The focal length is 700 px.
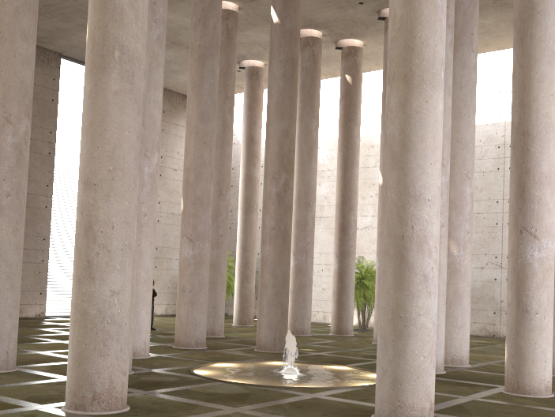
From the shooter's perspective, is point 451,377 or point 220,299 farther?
point 220,299

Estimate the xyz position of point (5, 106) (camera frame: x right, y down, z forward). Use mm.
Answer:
(-4852, -1814, 12737)

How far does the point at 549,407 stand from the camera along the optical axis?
35.1ft

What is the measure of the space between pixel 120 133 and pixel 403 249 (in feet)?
13.3

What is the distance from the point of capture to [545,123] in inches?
483

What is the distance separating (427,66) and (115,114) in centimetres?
420

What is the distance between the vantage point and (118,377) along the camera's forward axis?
9154 millimetres

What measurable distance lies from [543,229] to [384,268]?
13.7 feet

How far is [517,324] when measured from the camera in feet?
39.4

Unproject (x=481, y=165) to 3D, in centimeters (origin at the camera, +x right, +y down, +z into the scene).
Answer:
(791, -167, 2709)

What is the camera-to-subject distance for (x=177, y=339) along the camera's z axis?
17803 mm

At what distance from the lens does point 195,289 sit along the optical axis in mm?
17807

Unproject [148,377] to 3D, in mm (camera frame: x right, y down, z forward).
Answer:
(-2298, 3011, 12436)

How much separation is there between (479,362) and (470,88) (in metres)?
6.72

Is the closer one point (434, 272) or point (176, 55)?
point (434, 272)

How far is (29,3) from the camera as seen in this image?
13112 millimetres

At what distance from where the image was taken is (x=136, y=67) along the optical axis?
960 centimetres

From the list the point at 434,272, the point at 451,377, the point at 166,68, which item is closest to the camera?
the point at 434,272

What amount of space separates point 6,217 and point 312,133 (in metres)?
13.4

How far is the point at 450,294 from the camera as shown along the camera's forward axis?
636 inches

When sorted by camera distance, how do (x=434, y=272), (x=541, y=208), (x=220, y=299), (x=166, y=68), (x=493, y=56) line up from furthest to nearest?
(x=166, y=68), (x=493, y=56), (x=220, y=299), (x=541, y=208), (x=434, y=272)

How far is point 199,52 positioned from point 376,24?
25.5 feet

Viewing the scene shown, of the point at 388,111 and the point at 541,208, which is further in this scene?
the point at 541,208
